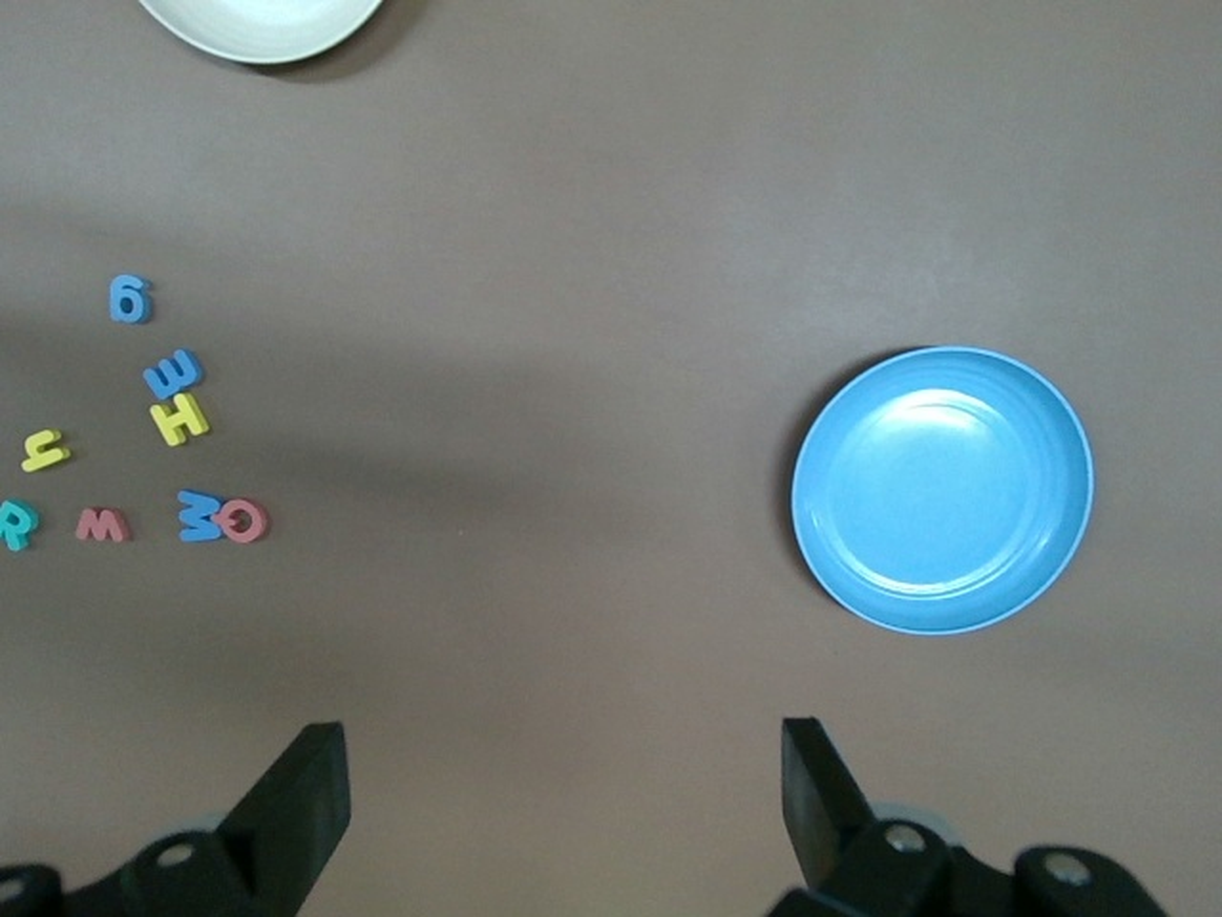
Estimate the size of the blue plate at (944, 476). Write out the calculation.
True span ≈ 19.5 cm
Edge pixels: (793, 490), (1091, 490)
Span in pixels = 1091 − 793 = 298 px
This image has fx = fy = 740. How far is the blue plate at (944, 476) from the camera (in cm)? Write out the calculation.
Distance = focal length × true span / span in pixels = 740 × 19.5 / 298 = 48.4 cm
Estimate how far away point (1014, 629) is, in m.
0.53
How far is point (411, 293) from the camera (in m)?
0.51
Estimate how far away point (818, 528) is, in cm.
50.9
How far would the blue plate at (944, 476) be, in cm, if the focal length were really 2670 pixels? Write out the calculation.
Distance = focal length × true span / span in pixels = 2670 × 19.5 / 298 = 174.7 cm
